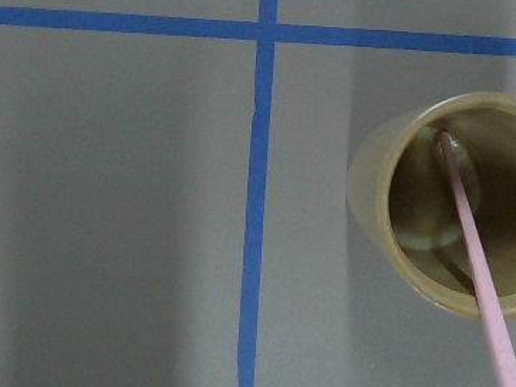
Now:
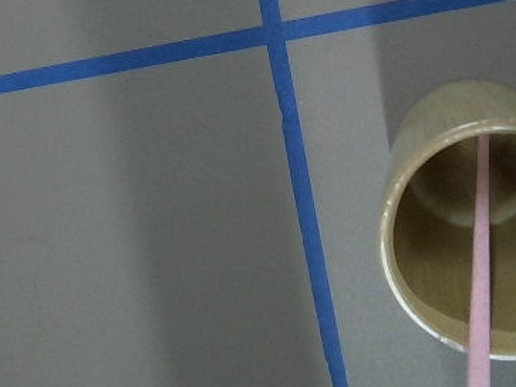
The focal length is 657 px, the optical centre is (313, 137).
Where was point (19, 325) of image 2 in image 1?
out of view
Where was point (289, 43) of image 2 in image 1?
[278, 44]
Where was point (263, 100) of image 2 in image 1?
[240, 90]
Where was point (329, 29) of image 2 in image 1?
[317, 40]
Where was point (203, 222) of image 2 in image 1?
[148, 197]
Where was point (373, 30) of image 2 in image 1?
[355, 51]
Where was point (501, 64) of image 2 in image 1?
hidden
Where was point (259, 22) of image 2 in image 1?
[255, 18]
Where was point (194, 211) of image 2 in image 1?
[141, 183]
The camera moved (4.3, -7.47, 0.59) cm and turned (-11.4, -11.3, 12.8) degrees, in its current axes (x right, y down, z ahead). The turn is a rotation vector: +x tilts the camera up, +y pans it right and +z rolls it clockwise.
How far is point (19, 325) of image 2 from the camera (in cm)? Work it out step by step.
Match in image 1: out of view, so can't triangulate
Depth: about 39.0 cm
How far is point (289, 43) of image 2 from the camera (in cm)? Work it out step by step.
Match in image 1: (278, 44)
Lens distortion: small
Without the rotation = (278, 44) rotated by (11.4, 11.3, -12.8) degrees = (373, -99)
Disparity in y = -99 - 43 = -142 px
Pixels from centre = -99 - 137 = -236 px
Depth = (focal length * move down - pixels from centre * move ahead) / disparity = (657 * (-7.47) - (-236) * 0.59) / (-142) = (-4907.79 - (-139.24)) / (-142) = -4768.55 / (-142) = 33.6 cm
